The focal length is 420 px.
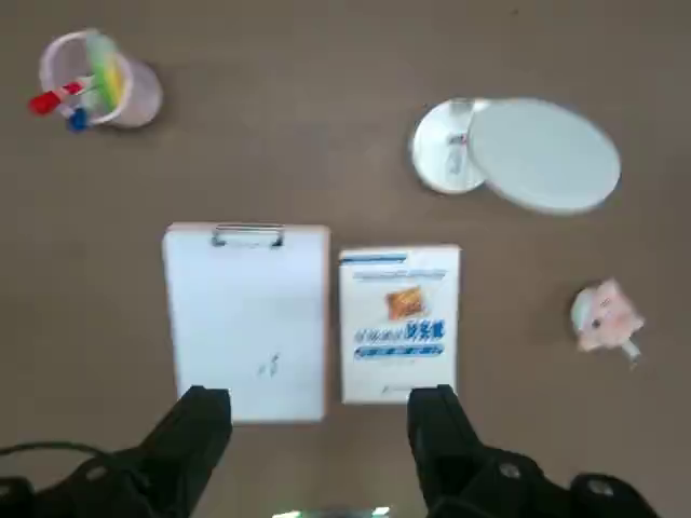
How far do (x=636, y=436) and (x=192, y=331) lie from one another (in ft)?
2.456

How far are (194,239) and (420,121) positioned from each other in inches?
13.42

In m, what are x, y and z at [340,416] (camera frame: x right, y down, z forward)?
(-0.013, 0.242, 0.660)

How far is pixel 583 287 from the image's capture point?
2.081 ft

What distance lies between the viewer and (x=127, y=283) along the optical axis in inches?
23.30

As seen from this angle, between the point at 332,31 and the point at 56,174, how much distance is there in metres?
0.410

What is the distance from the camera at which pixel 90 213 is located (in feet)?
1.860

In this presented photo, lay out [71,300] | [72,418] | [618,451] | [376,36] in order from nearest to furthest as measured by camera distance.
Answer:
[376,36] → [71,300] → [72,418] → [618,451]

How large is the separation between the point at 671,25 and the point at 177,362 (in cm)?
83.2

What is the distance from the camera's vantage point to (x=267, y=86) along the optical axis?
0.543 meters

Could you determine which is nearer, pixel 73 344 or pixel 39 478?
pixel 73 344

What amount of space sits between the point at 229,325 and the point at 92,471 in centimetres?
53.5

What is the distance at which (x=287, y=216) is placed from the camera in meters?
0.584

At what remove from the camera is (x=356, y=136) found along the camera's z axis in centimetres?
56.4

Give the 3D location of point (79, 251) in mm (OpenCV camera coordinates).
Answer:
(-376, -16, 578)

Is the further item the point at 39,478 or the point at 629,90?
the point at 39,478

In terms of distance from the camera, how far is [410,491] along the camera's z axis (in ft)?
2.302

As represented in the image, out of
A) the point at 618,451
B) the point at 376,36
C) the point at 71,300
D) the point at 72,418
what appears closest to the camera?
the point at 376,36

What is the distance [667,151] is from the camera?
593 millimetres

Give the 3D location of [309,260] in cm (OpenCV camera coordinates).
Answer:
(-5.6, -0.4, 59.1)

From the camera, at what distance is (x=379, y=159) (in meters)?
0.573

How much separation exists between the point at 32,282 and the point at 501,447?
0.763 metres

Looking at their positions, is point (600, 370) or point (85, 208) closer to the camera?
point (85, 208)
